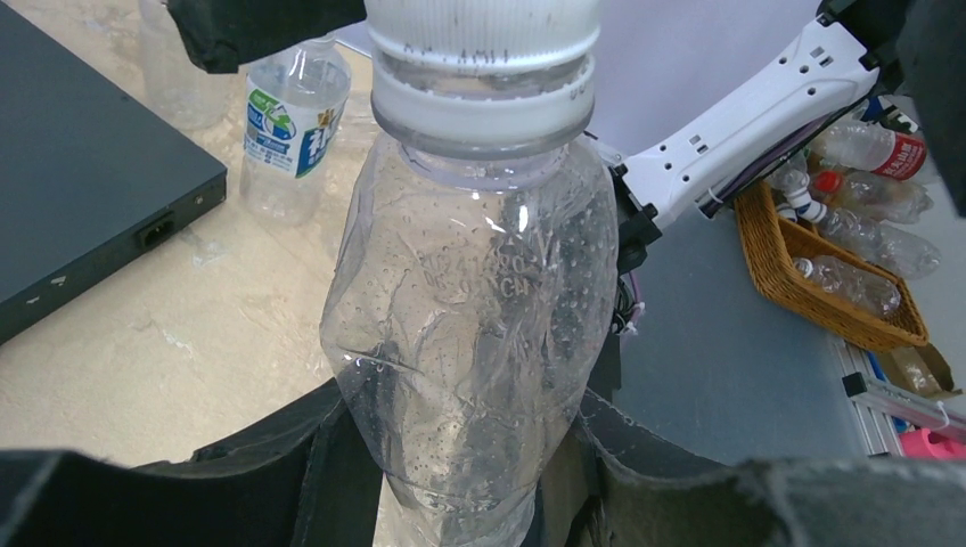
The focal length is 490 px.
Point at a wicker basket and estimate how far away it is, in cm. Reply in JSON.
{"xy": [776, 239], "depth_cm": 70.7}
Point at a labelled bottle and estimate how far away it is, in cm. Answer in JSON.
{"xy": [300, 80], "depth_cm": 33.7}
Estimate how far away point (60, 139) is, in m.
0.360
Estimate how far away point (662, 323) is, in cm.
60.0
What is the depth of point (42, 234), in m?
0.320
